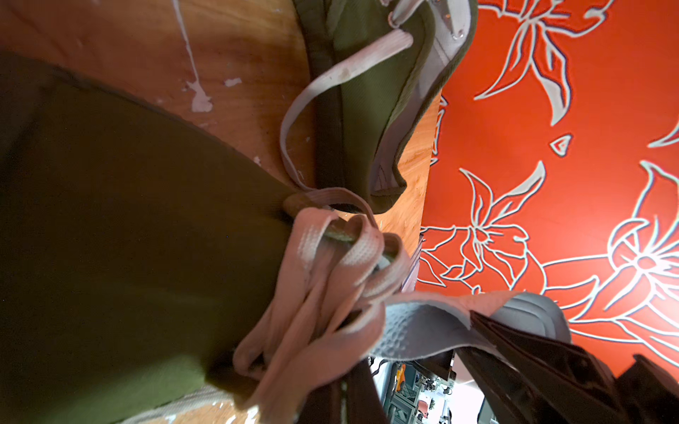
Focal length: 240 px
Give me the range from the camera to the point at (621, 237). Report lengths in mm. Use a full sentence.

From the viewpoint of this photo, the point at (621, 237) is 502 millimeters away.

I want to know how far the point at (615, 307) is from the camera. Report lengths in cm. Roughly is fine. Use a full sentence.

Looking through the camera, the point at (615, 307) is about 54 centimeters away.

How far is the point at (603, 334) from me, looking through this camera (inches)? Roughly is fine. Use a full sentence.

The camera is separated from the point at (603, 334) by 22 inches.

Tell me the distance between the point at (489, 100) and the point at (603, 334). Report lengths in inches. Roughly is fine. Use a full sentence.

A straight line from the point at (489, 100) to the point at (603, 334) would be 23 inches long.

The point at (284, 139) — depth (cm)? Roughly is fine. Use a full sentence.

The point at (284, 139) is at a depth of 15 centimeters.

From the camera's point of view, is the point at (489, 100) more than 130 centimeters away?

No.

